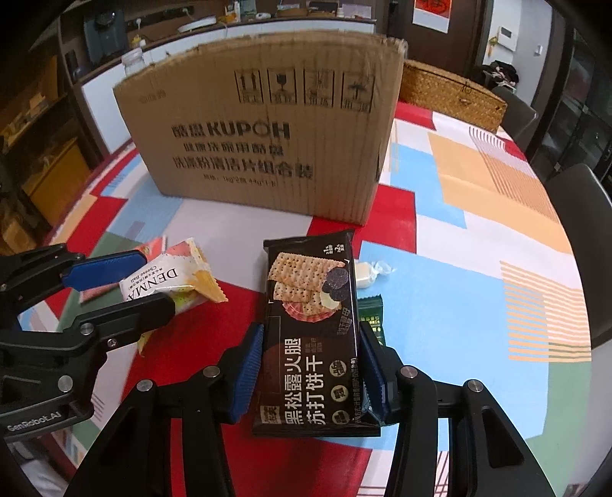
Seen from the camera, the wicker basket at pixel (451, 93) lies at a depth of 32.6 centimeters.
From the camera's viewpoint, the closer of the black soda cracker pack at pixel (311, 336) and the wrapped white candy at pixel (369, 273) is the black soda cracker pack.
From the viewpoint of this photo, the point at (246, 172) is 17.6 centimeters away.
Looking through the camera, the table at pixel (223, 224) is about 20.8 centimeters away.
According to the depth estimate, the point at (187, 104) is 12.3 centimeters from the camera.
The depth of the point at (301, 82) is 10.2 centimeters.
